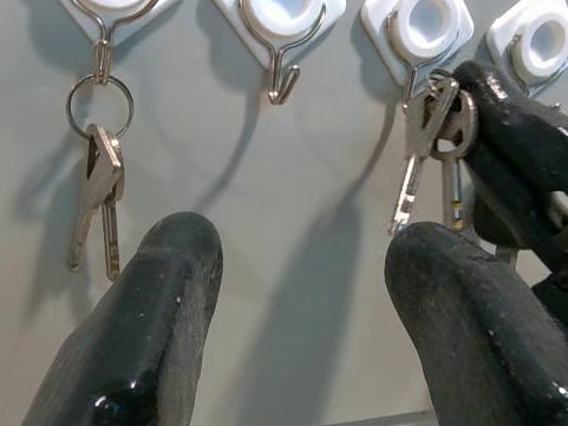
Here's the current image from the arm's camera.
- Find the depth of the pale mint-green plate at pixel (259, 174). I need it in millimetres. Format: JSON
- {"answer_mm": null}
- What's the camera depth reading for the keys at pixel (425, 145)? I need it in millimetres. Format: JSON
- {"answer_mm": 183}
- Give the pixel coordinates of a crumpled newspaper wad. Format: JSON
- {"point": null}
